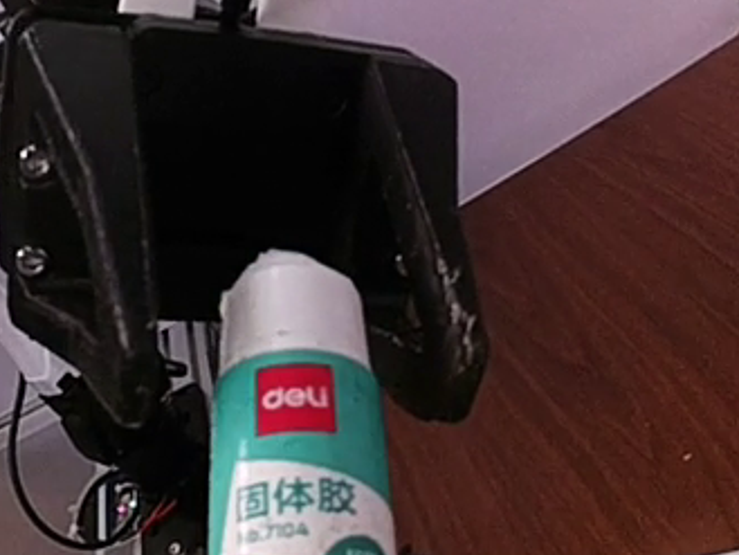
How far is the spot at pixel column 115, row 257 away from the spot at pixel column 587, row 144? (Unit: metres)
0.670 metres
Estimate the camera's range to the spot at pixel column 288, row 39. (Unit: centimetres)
15.4 centimetres
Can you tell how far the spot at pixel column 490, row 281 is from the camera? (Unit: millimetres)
631 millimetres
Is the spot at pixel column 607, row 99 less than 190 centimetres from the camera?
Yes
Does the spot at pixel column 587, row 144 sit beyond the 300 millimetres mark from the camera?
Yes
